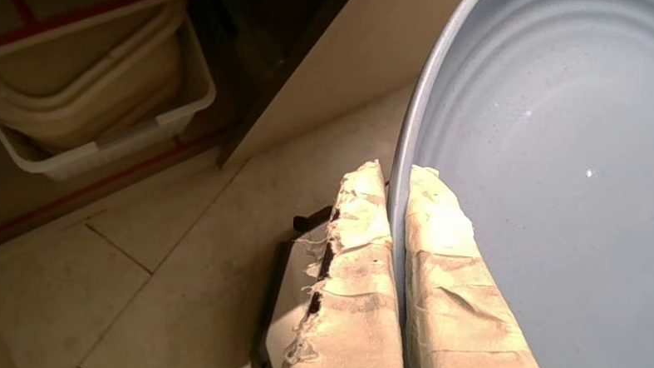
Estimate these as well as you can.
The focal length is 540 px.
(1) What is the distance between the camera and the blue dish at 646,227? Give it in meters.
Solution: 0.170 meters.
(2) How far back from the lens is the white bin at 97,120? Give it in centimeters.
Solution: 63.1 centimeters.
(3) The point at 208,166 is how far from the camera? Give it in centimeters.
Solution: 86.2 centimeters.
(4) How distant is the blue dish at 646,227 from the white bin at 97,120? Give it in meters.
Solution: 0.594 meters.
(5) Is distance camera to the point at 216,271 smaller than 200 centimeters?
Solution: Yes.
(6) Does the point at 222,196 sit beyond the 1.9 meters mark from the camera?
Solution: No.
